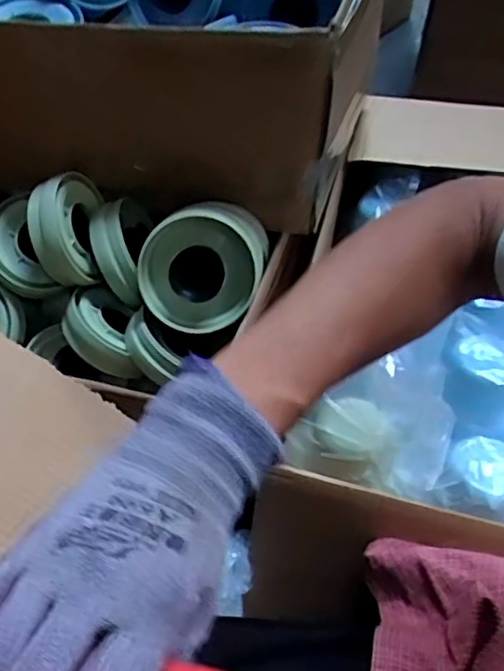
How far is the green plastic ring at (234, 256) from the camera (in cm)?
71.6
